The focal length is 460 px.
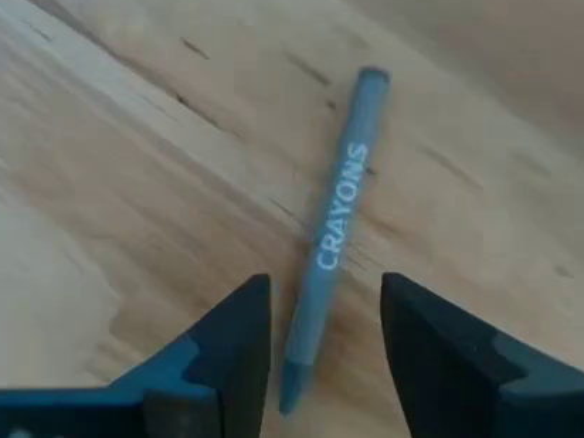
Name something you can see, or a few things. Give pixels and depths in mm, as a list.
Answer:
- grey-blue crayon (339, 199): 117 mm

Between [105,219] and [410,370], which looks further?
[105,219]

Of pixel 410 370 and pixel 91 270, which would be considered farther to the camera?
pixel 91 270

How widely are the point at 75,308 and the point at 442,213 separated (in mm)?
101

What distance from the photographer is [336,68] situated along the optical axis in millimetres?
124

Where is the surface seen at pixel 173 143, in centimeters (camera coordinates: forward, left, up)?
(12.3, 3.2, 2.0)

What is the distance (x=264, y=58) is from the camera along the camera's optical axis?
12.3cm

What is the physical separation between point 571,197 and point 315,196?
0.070 meters

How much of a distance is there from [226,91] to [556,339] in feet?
0.367

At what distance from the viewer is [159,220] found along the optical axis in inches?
4.81

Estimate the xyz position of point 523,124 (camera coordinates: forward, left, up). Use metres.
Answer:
(0.125, -0.063, 0.026)

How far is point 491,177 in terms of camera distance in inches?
4.92

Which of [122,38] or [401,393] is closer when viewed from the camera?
[401,393]

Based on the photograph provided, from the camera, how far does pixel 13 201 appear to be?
12.1 cm

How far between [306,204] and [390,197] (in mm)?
23

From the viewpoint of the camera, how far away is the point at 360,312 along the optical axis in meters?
0.124

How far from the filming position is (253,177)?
123 mm

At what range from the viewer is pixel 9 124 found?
121 mm
